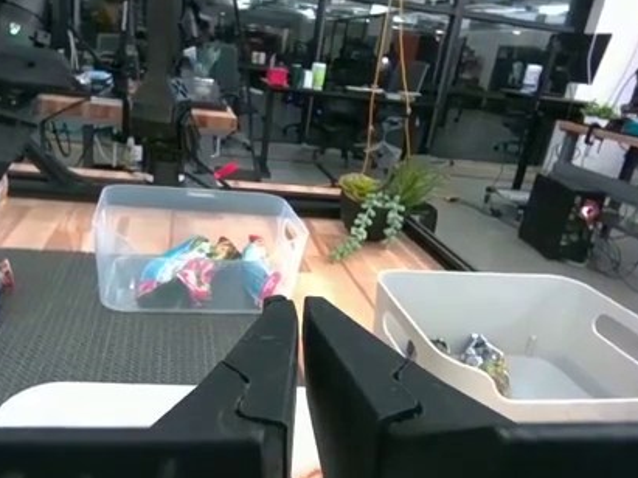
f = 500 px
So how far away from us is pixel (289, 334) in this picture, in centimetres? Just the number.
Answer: 8.4
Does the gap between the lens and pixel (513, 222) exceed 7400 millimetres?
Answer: No
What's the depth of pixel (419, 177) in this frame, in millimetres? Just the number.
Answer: 710
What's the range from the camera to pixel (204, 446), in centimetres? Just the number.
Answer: 3.4
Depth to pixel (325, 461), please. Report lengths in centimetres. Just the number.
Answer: 8.6
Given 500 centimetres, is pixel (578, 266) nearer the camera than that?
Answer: Yes
